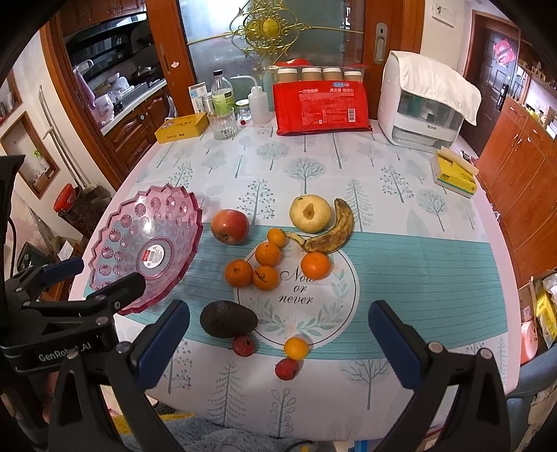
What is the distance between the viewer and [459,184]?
0.403 meters

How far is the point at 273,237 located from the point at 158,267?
234 millimetres

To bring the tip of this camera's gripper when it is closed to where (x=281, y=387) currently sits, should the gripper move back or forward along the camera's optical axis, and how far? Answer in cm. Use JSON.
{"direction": "forward", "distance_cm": 12.6}

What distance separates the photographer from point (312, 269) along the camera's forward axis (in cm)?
32.0

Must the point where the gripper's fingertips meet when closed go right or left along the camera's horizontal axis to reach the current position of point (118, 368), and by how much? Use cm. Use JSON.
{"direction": "left", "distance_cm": 6.2}

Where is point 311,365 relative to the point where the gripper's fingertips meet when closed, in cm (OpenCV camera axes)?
(4.6, 14.8, 14.1)

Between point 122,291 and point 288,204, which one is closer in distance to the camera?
point 122,291

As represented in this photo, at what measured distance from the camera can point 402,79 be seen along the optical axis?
1.107 feet

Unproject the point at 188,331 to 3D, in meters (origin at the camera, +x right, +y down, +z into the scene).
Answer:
(-0.150, 0.153, 0.304)

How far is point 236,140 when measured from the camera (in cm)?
58.0

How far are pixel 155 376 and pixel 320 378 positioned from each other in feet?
0.871

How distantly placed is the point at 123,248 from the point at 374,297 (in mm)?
505

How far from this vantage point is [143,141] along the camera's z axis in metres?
1.309

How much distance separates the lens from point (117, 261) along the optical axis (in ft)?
1.159

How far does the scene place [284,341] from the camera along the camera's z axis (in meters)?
0.293

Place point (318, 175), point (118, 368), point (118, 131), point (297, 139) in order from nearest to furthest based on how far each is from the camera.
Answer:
1. point (118, 368)
2. point (318, 175)
3. point (297, 139)
4. point (118, 131)

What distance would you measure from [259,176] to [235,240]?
0.195 m

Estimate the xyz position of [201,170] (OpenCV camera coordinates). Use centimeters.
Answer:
(-20.4, -18.1, 51.3)

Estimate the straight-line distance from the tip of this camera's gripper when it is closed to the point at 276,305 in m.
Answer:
0.206

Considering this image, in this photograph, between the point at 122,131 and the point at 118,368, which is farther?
the point at 122,131

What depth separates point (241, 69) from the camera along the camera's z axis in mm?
574

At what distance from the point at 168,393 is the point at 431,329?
1.486 ft

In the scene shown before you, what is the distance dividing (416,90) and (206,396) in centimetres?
76.2

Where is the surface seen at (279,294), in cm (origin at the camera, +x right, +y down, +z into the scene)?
(0.1, 8.9, 33.3)

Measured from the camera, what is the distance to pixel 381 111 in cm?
52.6

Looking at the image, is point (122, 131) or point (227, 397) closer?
point (227, 397)

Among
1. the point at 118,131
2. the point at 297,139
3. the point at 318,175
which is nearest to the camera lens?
the point at 318,175
